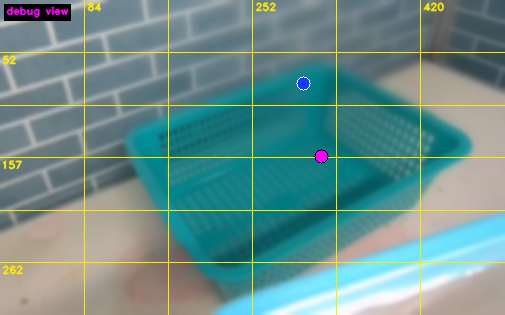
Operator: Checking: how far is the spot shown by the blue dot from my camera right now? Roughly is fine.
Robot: 64cm
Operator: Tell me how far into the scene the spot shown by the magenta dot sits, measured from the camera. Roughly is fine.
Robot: 64cm
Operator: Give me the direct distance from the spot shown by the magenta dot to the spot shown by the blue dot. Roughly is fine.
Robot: 11cm
